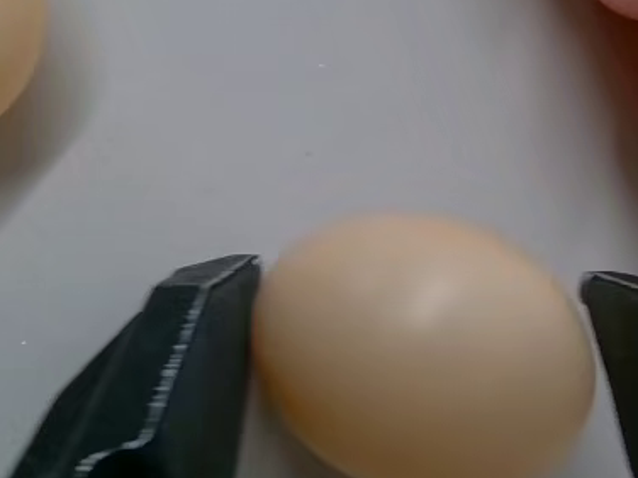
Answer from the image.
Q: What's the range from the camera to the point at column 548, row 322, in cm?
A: 8.2 centimetres
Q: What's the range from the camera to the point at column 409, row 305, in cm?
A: 8.0 centimetres
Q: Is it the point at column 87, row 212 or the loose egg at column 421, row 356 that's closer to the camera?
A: the loose egg at column 421, row 356
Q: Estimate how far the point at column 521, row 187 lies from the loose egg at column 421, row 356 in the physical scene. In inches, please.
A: 2.3 inches
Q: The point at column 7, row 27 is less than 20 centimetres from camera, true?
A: yes
